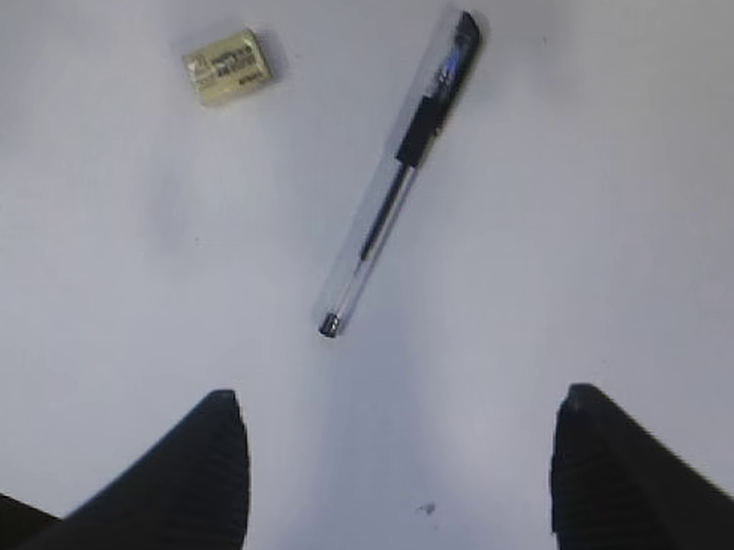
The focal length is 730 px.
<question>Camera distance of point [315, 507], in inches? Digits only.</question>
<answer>14</answer>
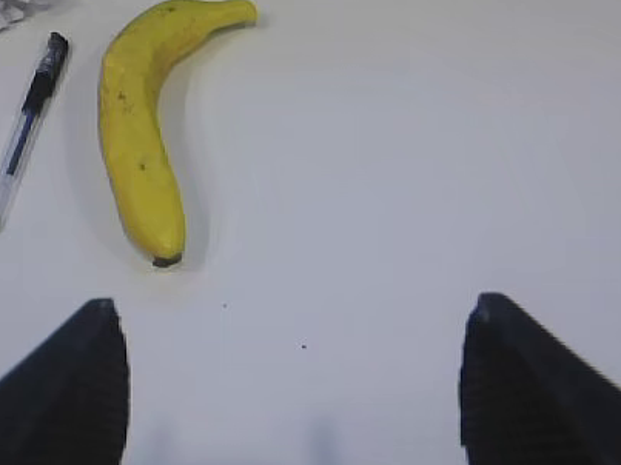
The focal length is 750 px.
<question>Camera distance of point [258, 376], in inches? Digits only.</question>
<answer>14</answer>
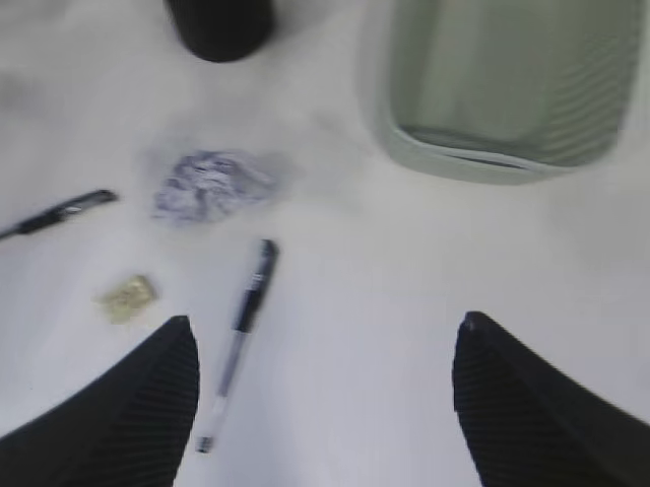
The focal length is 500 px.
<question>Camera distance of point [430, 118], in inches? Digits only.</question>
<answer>15</answer>
